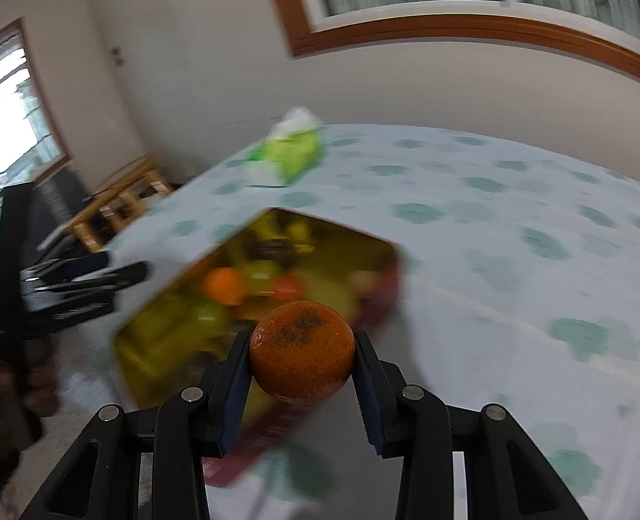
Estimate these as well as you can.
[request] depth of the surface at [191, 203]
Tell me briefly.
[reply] The z-distance from the camera to the surface at [191, 203] is 53 cm.
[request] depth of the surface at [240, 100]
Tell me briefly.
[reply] The z-distance from the camera to the surface at [240, 100] is 115 cm.
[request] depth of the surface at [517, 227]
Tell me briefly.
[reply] The z-distance from the camera to the surface at [517, 227] is 28 cm.
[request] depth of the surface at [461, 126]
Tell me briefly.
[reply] The z-distance from the camera to the surface at [461, 126] is 68 cm.
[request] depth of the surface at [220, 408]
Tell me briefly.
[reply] The z-distance from the camera to the surface at [220, 408] is 7 cm.
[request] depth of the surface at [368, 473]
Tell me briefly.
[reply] The z-distance from the camera to the surface at [368, 473] is 15 cm.
